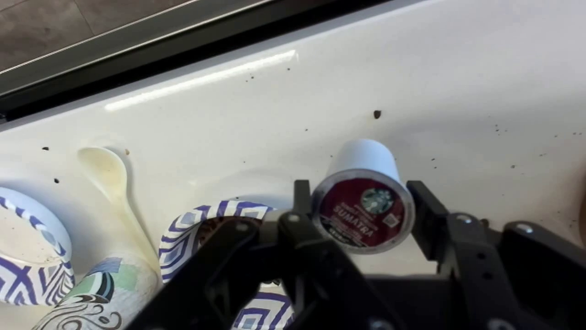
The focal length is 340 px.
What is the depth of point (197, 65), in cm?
23.4
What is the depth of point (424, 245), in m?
0.14
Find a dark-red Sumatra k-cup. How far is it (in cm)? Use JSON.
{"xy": [363, 206], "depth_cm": 14.6}
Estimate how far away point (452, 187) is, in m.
0.25
